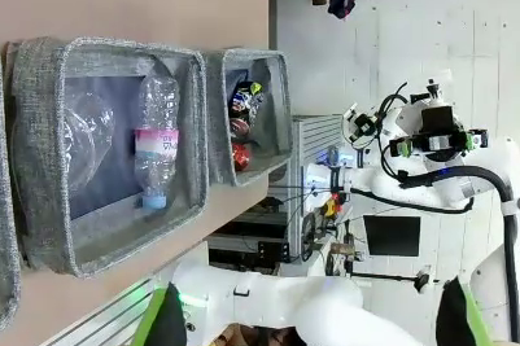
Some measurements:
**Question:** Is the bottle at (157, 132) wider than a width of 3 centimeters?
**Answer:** Yes

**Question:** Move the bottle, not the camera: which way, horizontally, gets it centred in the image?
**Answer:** Right

